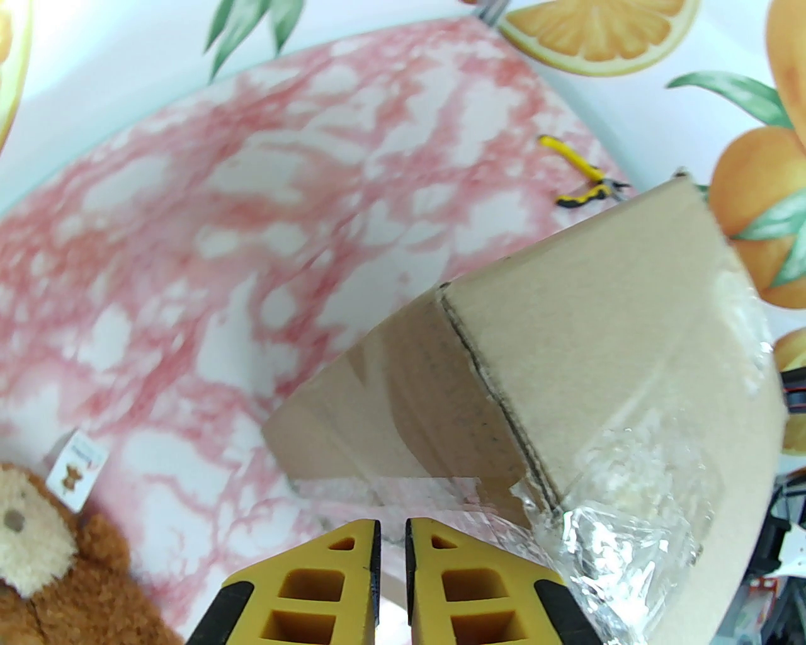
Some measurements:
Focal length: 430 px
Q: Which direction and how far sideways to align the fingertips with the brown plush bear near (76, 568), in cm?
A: left: 18.3
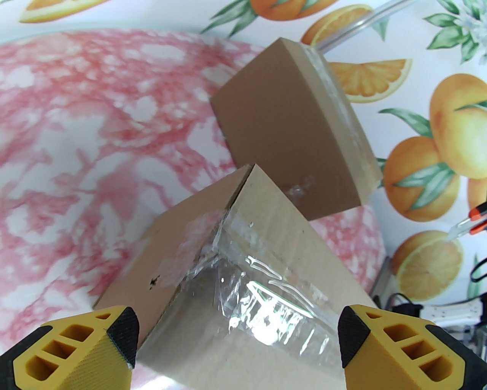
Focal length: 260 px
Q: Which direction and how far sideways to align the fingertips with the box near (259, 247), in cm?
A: right: 2.0
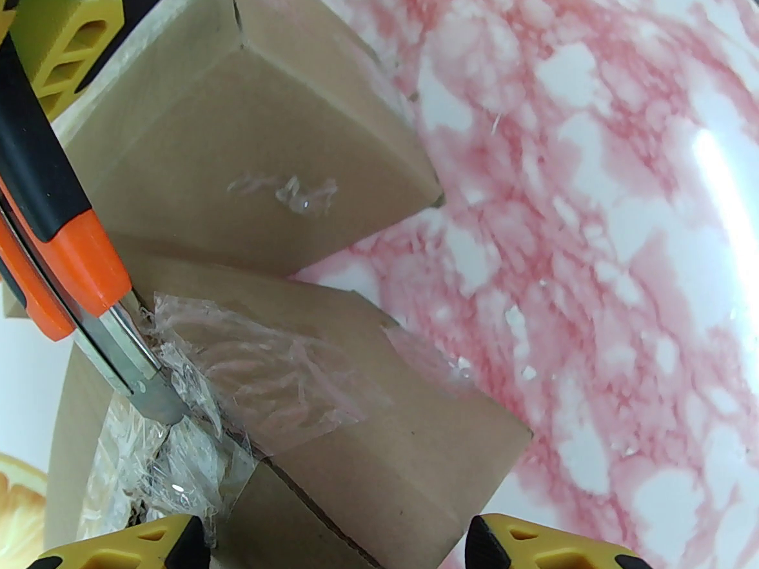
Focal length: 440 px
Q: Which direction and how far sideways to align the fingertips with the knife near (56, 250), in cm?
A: left: 4.8
